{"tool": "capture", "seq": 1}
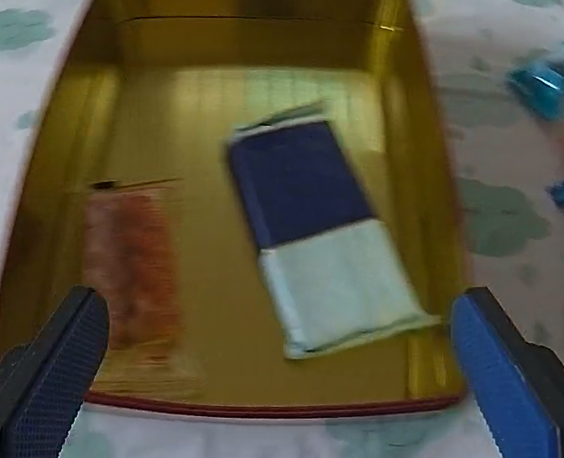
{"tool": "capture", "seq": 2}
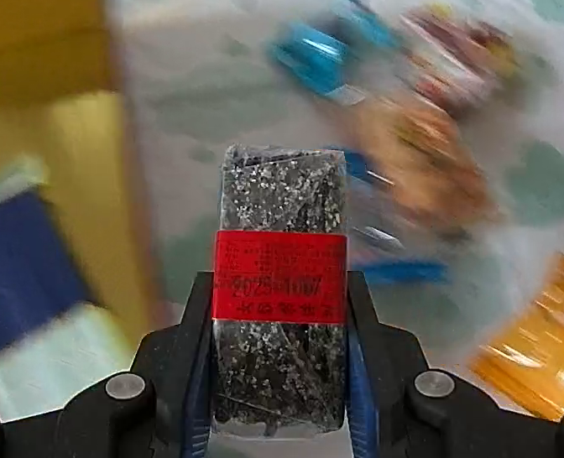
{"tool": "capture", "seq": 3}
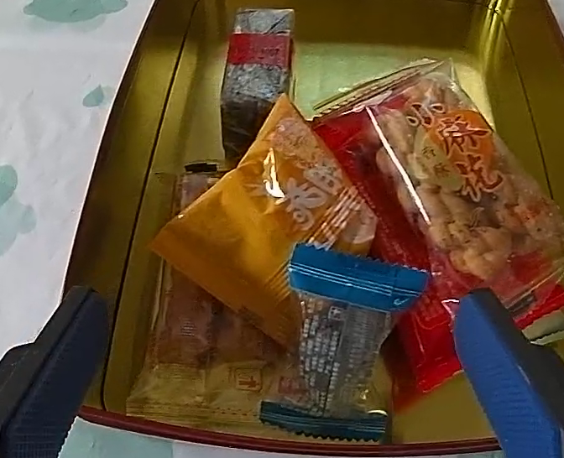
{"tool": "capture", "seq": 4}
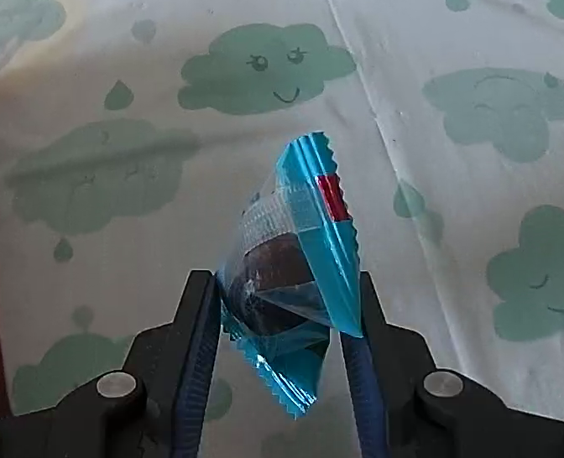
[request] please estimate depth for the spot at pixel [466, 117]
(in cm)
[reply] approx. 18.6 centimetres
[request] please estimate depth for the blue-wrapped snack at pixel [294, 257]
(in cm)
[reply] approx. 10.5 centimetres
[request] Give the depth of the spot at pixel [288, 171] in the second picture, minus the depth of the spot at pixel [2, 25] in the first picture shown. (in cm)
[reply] -19.5 centimetres
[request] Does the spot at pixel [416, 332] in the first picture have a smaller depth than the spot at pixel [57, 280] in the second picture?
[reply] no
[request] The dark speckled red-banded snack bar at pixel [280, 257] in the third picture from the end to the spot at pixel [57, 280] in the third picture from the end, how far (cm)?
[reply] approx. 11.4 centimetres
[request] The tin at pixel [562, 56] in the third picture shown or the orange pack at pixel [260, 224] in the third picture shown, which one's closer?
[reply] the orange pack
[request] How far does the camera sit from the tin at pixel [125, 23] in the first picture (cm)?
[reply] approx. 29.0 centimetres
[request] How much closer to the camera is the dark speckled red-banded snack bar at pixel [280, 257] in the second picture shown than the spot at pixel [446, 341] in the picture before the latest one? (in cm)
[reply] 5.0 centimetres
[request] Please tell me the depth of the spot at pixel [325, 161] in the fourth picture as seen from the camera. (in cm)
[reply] approx. 10.9 centimetres
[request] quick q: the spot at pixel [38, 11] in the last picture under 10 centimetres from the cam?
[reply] no
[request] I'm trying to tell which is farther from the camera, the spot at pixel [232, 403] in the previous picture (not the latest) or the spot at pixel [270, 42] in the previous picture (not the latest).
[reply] the spot at pixel [270, 42] in the previous picture (not the latest)
